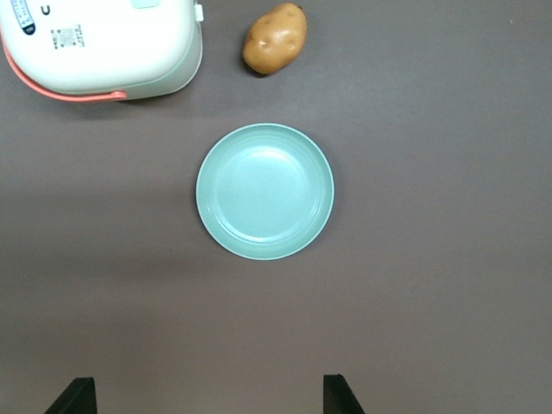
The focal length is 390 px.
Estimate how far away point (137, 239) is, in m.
0.603
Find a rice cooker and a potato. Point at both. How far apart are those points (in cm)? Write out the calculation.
Rice cooker: pixel (99, 45), depth ≈ 36.7 cm
Potato: pixel (275, 40), depth ≈ 48.0 cm
Gap across the image ≈ 19.2 cm
Depth gap = 48.0 − 36.7 = 11.3 cm
Total distance = √(gap across the image² + depth gap²) = √(19.2² + 11.3²) = 22.3 cm
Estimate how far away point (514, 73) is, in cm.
53.5
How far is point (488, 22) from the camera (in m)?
0.519
